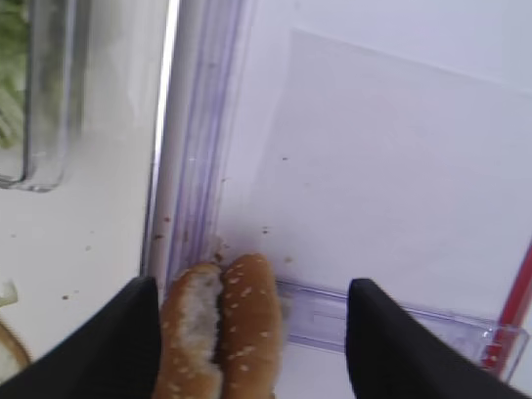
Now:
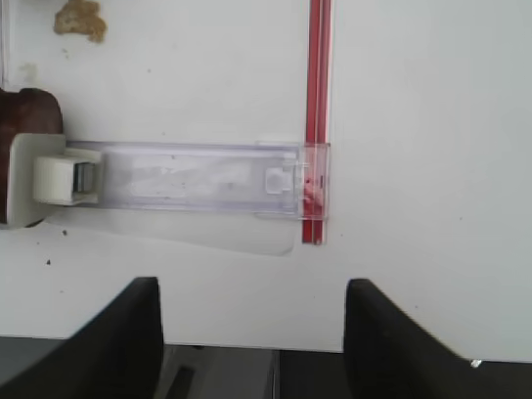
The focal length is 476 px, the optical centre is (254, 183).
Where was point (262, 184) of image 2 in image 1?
out of view
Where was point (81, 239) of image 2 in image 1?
out of view
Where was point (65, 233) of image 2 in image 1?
out of view
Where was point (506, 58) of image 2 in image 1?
out of view
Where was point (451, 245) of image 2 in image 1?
out of view
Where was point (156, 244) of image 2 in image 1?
out of view
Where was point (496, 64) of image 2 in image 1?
out of view
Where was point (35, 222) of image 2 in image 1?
out of view
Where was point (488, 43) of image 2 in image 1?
out of view
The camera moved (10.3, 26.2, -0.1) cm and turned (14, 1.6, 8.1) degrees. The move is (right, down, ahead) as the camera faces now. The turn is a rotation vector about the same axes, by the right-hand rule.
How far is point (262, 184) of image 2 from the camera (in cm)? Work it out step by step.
In image 1: out of view, so can't triangulate
Depth by eye ≈ 24.3 cm
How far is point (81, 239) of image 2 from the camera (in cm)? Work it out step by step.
In image 1: out of view, so can't triangulate
Depth by eye ≈ 25.1 cm
